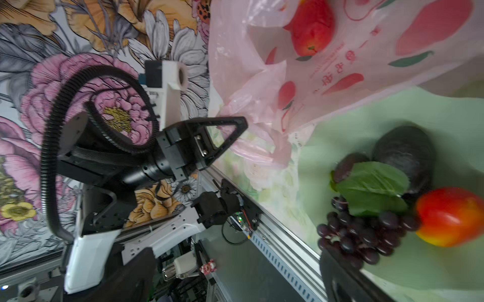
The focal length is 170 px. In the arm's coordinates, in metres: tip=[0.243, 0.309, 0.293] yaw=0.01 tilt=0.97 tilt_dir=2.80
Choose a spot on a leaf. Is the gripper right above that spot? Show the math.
Leaf: at (373, 188)
Where the gripper would land: (369, 182)
Gap right in the picture: about 0.005 m
Gap up in the picture: about -0.006 m
Picture right, in the arm's axes = (cos(yaw), sin(yaw)) = (cos(0.01), sin(0.01)) = (1.000, 0.010)
Picture up, in the arm's axes = (-sin(yaw), cos(yaw)) = (-0.010, 1.000)
Move = gap right * picture right + gap up * picture up = 0.005 * (1.000, 0.010) + (-0.006) * (-0.010, 1.000) = (0.005, -0.006) m
Goal = tip + move = (0.243, 0.309) + (0.005, -0.006) = (0.248, 0.303) m
Length of the move = sqrt(0.005^2 + (-0.006)^2) = 0.008 m
Lined up (within 0.02 m)? 0.008 < 0.02, so yes
